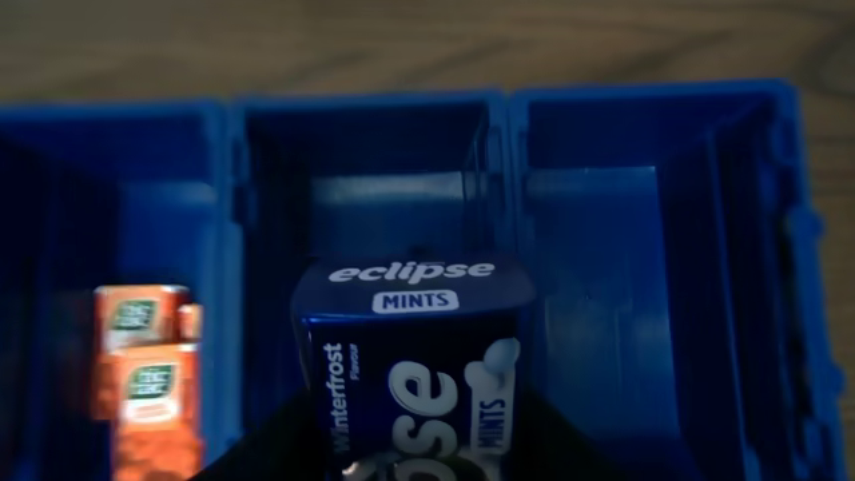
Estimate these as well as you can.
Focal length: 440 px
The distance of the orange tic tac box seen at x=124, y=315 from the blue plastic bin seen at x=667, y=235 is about 270 mm.
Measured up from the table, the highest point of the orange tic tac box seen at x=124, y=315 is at 25 mm.
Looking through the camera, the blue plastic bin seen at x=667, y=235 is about 223 mm away.
